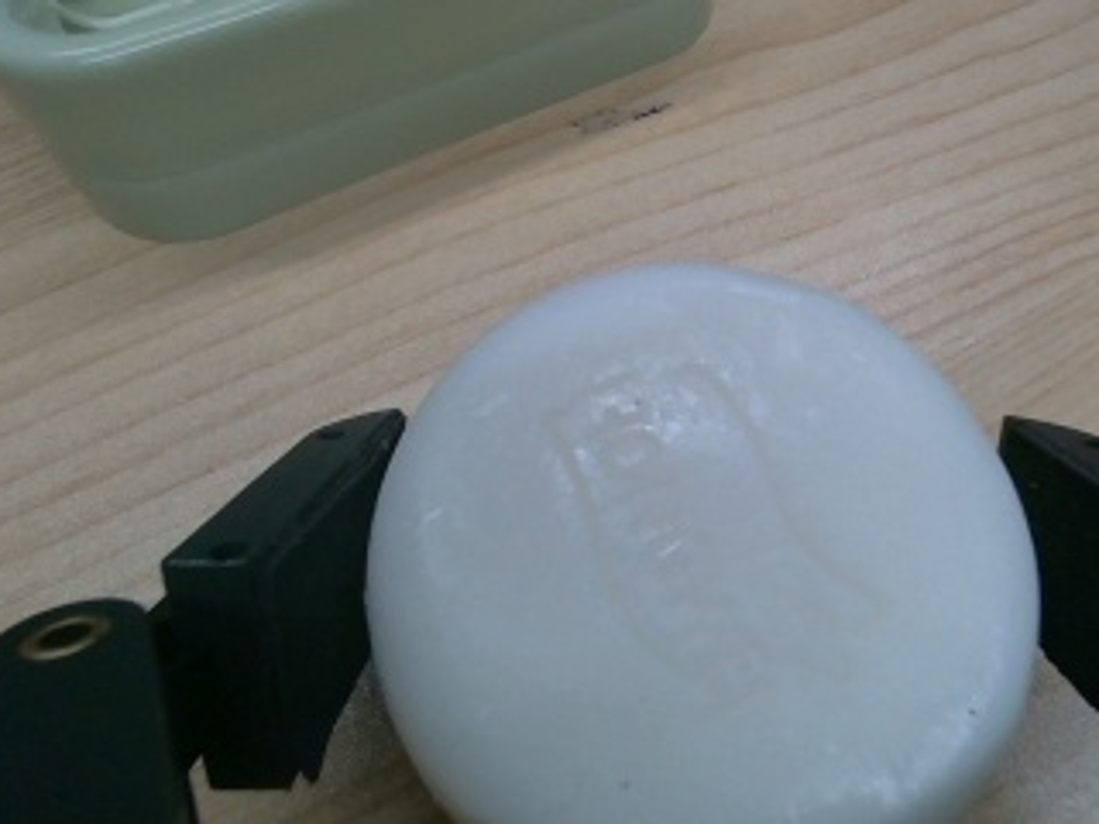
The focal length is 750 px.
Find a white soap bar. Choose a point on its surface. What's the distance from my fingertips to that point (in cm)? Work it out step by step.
Where the fingertips would meet: at (693, 455), depth ≈ 11.2 cm
White soap bar: at (702, 595), depth ≈ 6.2 cm
Forward = object depth − fingertip depth = 6.2 − 11.2 = -5.0 cm
Right of the fingertips ≈ -0.4 cm
Down from the fingertips ≈ 0.9 cm
Straight-line distance = √(forward² + right² + down²) = √((-5.0)² + (-0.4)² + 0.9²) = 5.1 cm
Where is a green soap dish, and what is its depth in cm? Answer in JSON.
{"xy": [214, 108], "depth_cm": 10.8}
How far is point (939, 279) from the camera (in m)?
0.124
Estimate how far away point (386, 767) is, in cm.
8.8
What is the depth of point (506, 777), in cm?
5.7
